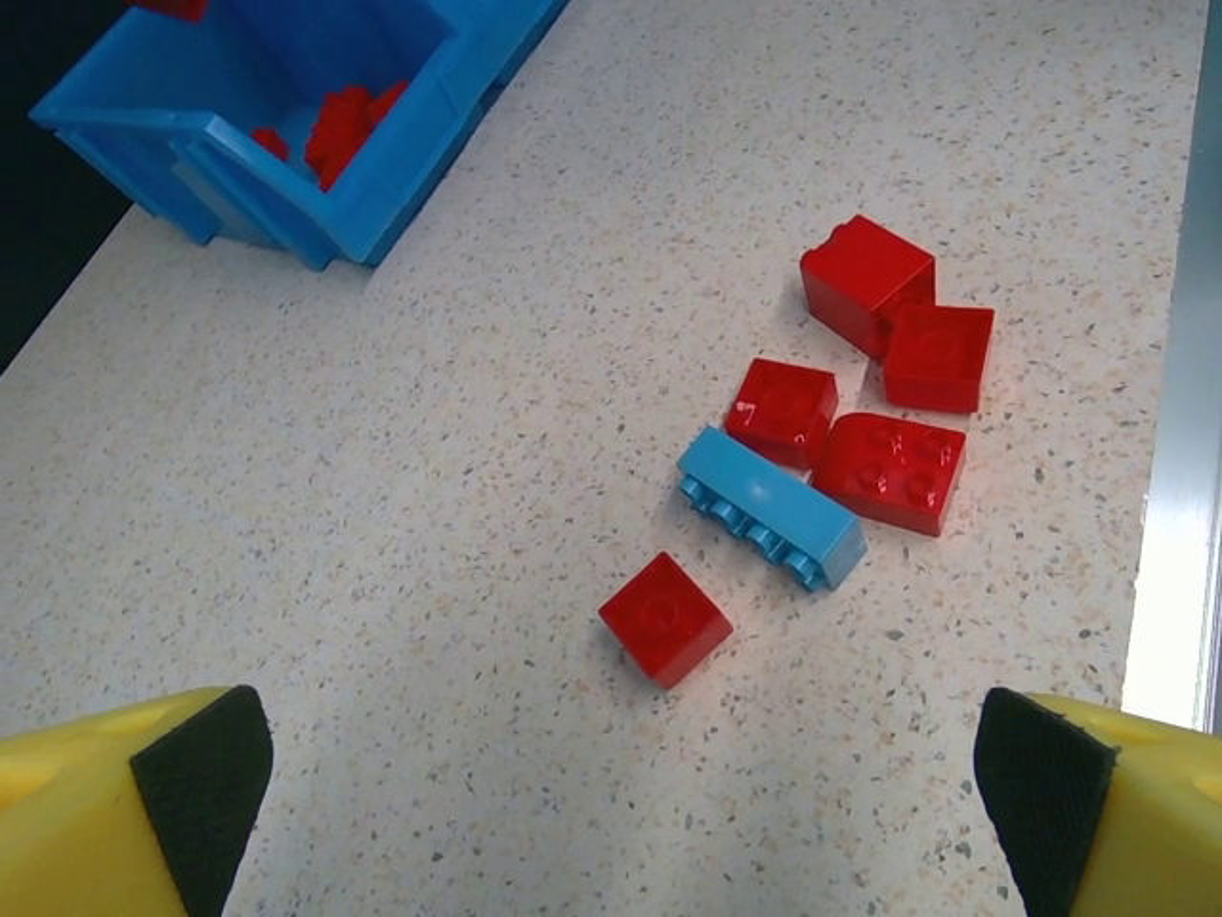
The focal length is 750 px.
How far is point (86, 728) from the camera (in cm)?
7.7
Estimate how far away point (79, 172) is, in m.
0.575
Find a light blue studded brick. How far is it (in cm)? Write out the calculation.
Location: (766, 507)
Opposite edges: (688, 450), (852, 566)
Span in pixels = √((852 − 688)² + (566 − 450)²) = 201 px
Physical span ≈ 6.7 cm
Depth = focal length × physical span ÷ span in pixels = 750 × 6.7 ÷ 201 = 25.0 cm
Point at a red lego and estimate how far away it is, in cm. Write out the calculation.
Location: (888, 469)
Opposite edges: (824, 449), (955, 487)
Span in pixels = √((955 − 824)² + (487 − 449)²) = 136 px
Physical span ≈ 4.4 cm
Depth = focal length × physical span ÷ span in pixels = 750 × 4.4 ÷ 136 = 24.3 cm
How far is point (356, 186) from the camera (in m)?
0.385
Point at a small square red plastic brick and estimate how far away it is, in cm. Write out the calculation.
Location: (669, 625)
Opposite edges: (628, 582), (699, 662)
Span in pixels = √((699 − 628)² + (662 − 582)²) = 107 px
Physical span ≈ 3.6 cm
Depth = focal length × physical span ÷ span in pixels = 750 × 3.6 ÷ 107 = 25.2 cm
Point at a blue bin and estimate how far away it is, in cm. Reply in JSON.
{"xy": [243, 58], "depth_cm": 52.8}
